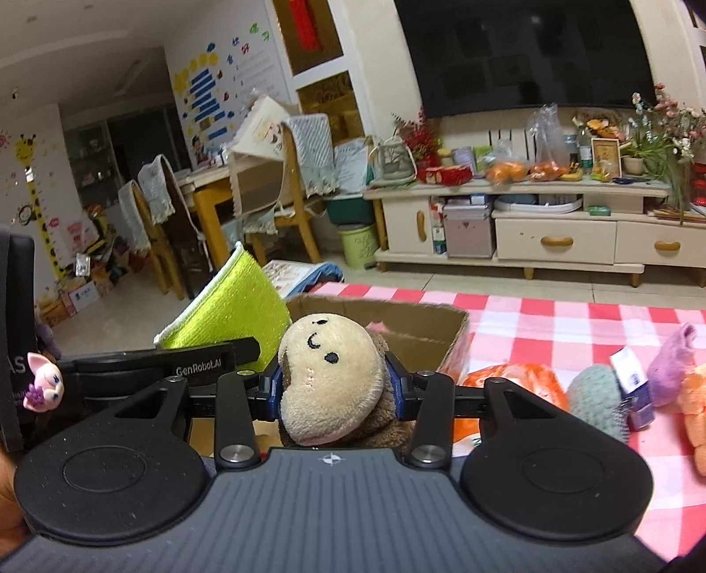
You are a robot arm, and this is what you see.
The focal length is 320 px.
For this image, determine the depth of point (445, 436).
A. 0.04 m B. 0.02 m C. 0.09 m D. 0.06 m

D.

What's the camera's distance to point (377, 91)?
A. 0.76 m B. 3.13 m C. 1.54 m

C.

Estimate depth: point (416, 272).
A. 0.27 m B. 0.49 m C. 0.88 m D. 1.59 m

D.

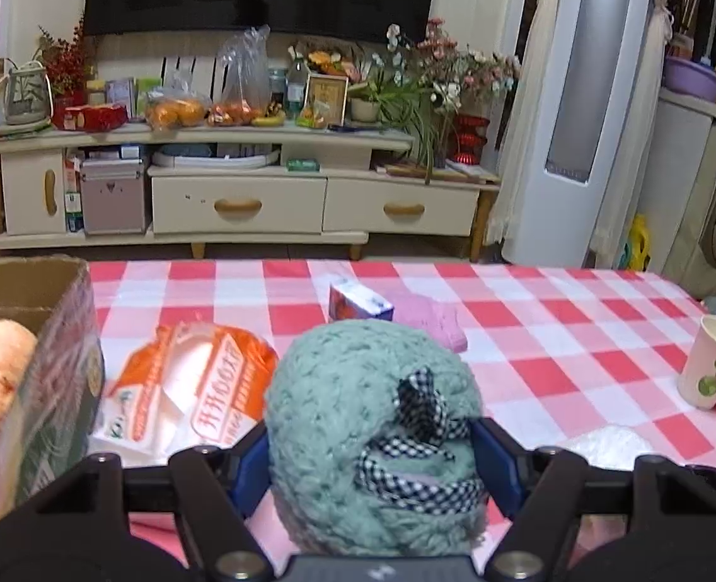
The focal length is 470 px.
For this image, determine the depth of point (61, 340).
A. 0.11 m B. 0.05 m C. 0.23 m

C.

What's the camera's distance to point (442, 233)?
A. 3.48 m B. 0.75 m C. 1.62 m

C.

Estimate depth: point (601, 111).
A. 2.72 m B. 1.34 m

B.

